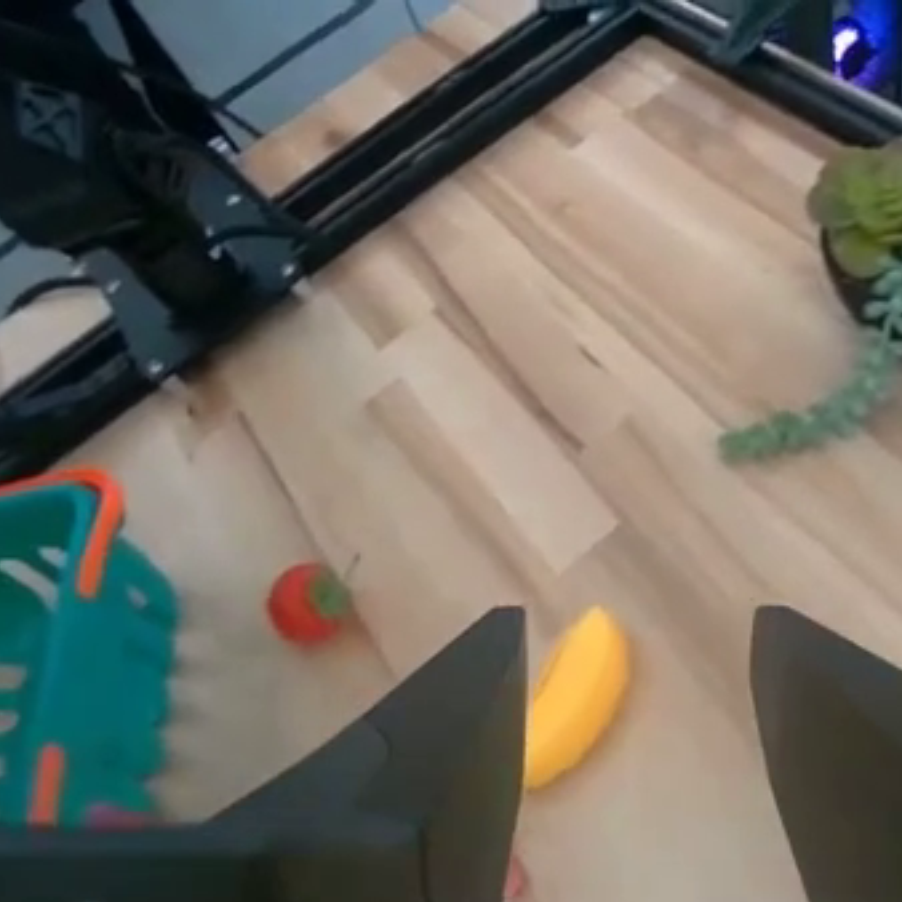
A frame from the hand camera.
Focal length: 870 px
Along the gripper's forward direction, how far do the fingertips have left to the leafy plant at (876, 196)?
31.4 centimeters more.

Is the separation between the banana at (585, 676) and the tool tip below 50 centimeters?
Yes.

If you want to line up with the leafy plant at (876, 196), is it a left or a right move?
Right!

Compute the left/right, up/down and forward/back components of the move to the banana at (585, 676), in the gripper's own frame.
The fingertips will meet the banana at (585, 676) after a gripper-frame move of 0.4 centimeters to the left, 15.0 centimeters down and 22.0 centimeters forward.

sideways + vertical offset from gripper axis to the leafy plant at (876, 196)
Go 12.7 centimeters to the right and 4.1 centimeters up.

